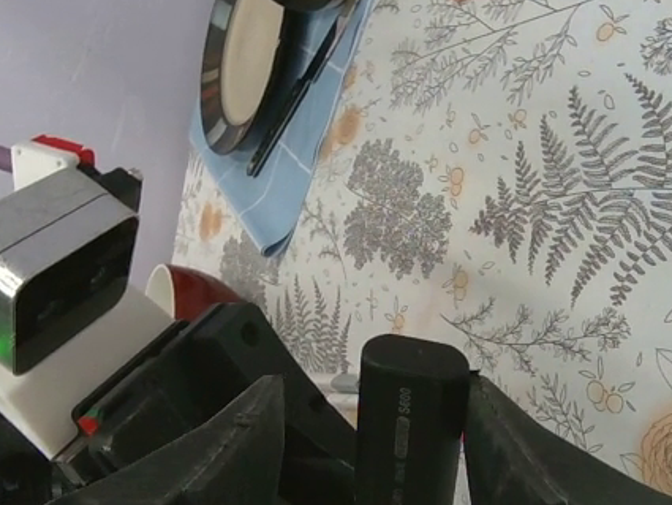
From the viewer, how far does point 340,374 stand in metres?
0.429

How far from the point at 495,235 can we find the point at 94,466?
225 mm

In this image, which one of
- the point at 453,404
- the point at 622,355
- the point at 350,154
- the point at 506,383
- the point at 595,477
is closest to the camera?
the point at 595,477

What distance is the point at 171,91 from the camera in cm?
84.7

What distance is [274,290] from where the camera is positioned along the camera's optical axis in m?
0.553

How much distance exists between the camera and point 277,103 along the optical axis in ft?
1.896

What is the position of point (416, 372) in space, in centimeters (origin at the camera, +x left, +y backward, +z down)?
(-1.8, -13.9, 2.7)

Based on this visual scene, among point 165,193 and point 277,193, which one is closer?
point 277,193

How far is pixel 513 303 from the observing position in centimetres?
30.4

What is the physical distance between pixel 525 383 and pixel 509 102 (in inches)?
5.73

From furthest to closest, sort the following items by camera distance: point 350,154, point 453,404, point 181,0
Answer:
point 181,0 → point 350,154 → point 453,404

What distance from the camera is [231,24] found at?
688 millimetres

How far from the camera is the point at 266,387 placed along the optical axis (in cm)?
13.2

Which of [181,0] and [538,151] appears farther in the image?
[181,0]

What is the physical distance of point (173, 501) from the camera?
74 millimetres

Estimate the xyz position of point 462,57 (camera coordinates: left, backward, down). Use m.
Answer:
(-0.074, -0.365, -0.112)

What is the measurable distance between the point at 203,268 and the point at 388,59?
38.4cm

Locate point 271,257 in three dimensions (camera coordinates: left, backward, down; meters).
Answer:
(0.055, -0.541, 0.005)

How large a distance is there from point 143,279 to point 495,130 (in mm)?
653

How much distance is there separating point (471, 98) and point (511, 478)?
0.294 metres

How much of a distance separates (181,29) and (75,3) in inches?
4.86

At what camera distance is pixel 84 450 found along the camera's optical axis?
16.5 centimetres

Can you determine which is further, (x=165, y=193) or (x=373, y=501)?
(x=165, y=193)
